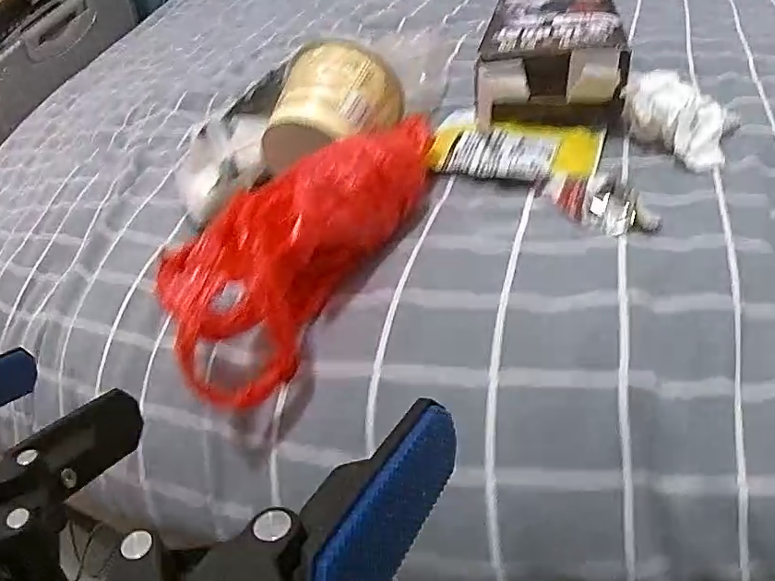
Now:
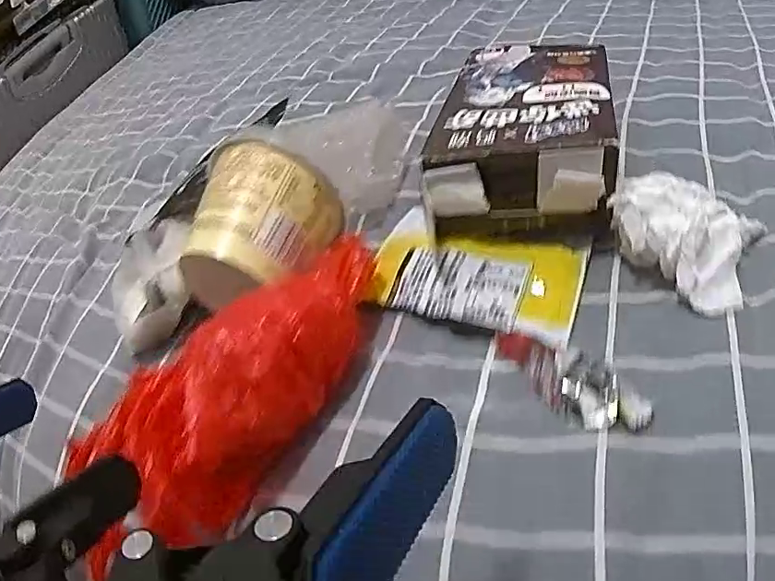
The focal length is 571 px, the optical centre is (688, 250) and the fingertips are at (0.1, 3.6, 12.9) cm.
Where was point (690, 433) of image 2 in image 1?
[690, 237]
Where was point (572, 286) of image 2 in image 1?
[593, 152]
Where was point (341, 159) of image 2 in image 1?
[402, 65]
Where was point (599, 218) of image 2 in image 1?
[612, 109]
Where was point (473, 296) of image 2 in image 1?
[516, 158]
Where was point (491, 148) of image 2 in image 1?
[532, 51]
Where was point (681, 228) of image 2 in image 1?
[678, 106]
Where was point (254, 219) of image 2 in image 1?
[338, 95]
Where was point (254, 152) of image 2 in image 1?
[335, 50]
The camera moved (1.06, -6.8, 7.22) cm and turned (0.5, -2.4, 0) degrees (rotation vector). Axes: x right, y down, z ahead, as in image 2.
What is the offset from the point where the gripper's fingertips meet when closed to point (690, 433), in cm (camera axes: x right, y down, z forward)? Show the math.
In image 1: (690, 237)
Lens distortion: small
Corrected for the turn = (690, 237) rotated by (-0.5, 2.4, 0) degrees = (714, 242)
Disparity in y = 242 − 433 = -191 px
Pixels from centre = 242 − 250 = -8 px
Depth = (focal length × move down − pixels from centre × move ahead) ÷ disparity = (571 × (-6.8) − (-8) × 7.22) ÷ (-191) = (-3882.8 − (-57.76)) ÷ (-191) = -3825.04 ÷ (-191) = 20.0 cm
Right of the camera ≈ 0.1 cm
Down from the camera ≈ 6.7 cm
From the fingertips = (right, down, depth) − fingertips = (0.1, 6.7, 20.0) − (0.1, 3.6, 12.9) = (0.0, 3.1, 7.1) cm
Is that point where the fingertips would close? no
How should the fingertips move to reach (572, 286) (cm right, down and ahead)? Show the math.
In image 1: (593, 152)
Lens distortion: small
Corrected for the turn = (593, 152) rotated by (-0.5, 2.4, 0) degrees = (618, 158)
Disparity in y = 158 − 286 = -128 px
Pixels from centre = 158 − 250 = -92 px
Depth = (focal length × move down − pixels from centre × move ahead) ÷ disparity = (571 × (-6.8) − (-92) × 7.22) ÷ (-128) = (-3882.8 − (-664.24)) ÷ (-128) = -3218.56 ÷ (-128) = 25.1 cm
Right of the camera = (x − centre x) × depth ÷ focal length = (572 − 688) × 25.1 ÷ 571 = -5.1 cm
Down from the camera = (y − centre y) × depth ÷ focal length = (286 − 250) × 25.1 ÷ 571 = 1.6 cm
From the fingertips = (right, down, depth) − fingertips = (-5.1, 1.6, 25.1) − (0.1, 3.6, 12.9) = (-5.2, -2.0, 12.2) cm
Is that point where the fingertips would close? no
